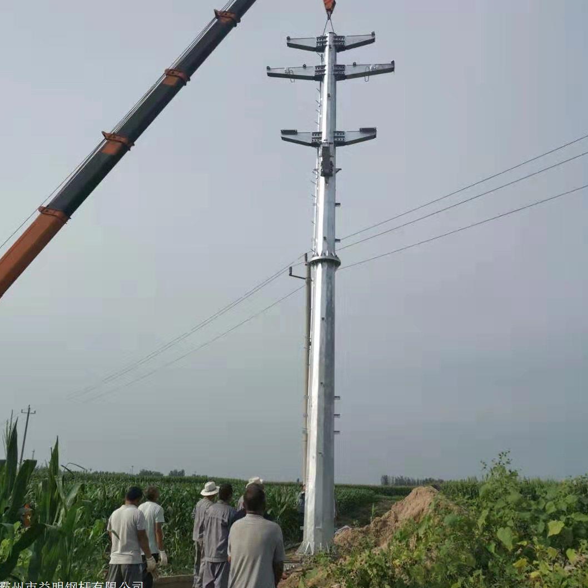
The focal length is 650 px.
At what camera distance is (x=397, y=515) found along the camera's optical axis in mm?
14876

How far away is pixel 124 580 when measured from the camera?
6918 millimetres

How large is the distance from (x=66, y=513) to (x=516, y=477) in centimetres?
446

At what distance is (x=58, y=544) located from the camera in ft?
17.0

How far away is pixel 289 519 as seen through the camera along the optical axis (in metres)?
20.1

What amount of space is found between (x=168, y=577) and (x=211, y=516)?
494cm

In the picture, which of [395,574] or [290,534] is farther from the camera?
[290,534]

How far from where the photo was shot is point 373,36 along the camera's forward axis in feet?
56.2

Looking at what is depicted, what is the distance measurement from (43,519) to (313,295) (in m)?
9.52

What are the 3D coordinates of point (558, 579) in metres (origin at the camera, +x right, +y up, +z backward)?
(2.15, -2.32, -5.27)

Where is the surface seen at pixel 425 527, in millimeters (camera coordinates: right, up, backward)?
(1436, -2546, -7070)

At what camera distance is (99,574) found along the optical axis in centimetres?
794

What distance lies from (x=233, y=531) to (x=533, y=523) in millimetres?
2991

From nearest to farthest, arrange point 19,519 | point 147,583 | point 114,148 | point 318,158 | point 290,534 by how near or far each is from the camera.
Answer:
point 19,519, point 147,583, point 114,148, point 318,158, point 290,534

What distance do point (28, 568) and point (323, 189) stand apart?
11490mm

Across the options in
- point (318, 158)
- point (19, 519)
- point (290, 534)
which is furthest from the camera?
point (290, 534)

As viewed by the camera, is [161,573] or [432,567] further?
[161,573]

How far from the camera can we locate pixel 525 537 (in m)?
6.32

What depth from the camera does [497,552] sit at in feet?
20.3

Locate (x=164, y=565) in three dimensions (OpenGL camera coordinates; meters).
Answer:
(-2.56, -5.35, -12.76)

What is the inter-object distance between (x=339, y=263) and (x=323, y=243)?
1.93 feet

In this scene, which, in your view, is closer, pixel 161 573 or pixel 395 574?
pixel 395 574

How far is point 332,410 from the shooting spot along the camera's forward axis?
13.6 metres
